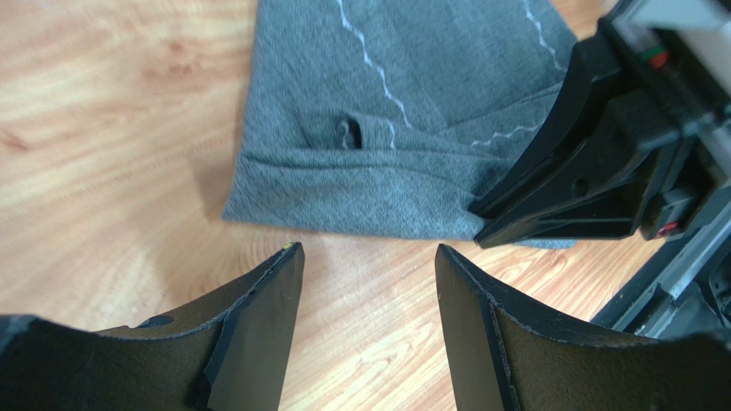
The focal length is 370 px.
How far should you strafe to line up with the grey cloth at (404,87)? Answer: right 21 mm
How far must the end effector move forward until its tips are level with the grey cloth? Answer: 125 mm
